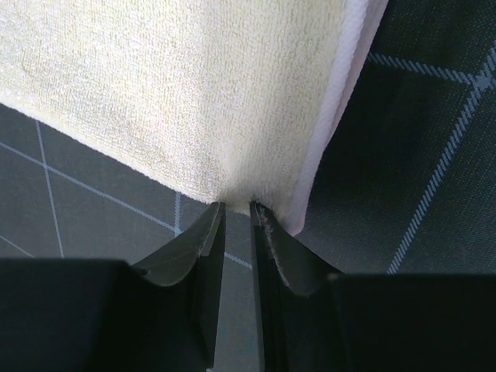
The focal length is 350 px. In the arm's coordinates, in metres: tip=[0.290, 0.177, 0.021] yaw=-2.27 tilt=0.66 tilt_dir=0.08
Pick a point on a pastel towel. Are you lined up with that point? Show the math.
Pastel towel: at (207, 71)
Going straight down, the gripper lands at: (236, 211)
Error right in the image ≈ -0.013 m
Error up in the image ≈ 0.057 m
Image right, in the arm's axes = (cos(yaw), sin(yaw)) = (cos(-2.27), sin(-2.27)) = (-0.644, -0.765)
Image up, in the arm's axes = (-sin(yaw), cos(yaw)) = (0.765, -0.644)
Move = error right × image right + error up × image up = -0.013 × (-0.644, -0.765) + 0.057 × (0.765, -0.644) = (0.052, -0.027) m
Target = tip + move = (0.290, 0.177) + (0.052, -0.027) = (0.342, 0.150) m
Distance to move = √(0.052² + (-0.027)²) = 0.059 m
Lined up (within 0.02 m)? 0.059 ≥ 0.02, so no
